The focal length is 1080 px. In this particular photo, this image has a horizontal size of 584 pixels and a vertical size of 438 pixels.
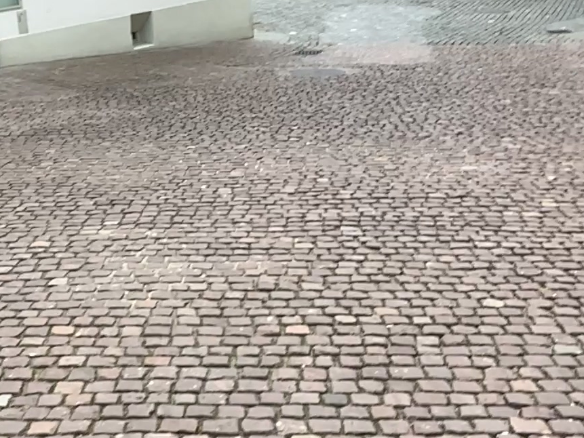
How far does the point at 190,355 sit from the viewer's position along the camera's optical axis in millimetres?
4024

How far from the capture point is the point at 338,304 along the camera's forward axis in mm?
4597

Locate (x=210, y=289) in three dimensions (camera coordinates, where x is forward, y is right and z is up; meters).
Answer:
(4.84, -0.36, -0.32)

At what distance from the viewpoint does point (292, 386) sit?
3737 mm

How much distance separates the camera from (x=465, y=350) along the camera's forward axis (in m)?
4.07

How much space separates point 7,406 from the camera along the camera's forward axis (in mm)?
3555

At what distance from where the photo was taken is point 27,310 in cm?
457

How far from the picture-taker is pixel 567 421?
347 cm

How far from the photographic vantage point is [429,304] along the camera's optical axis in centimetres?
459

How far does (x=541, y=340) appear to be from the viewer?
4.17 metres
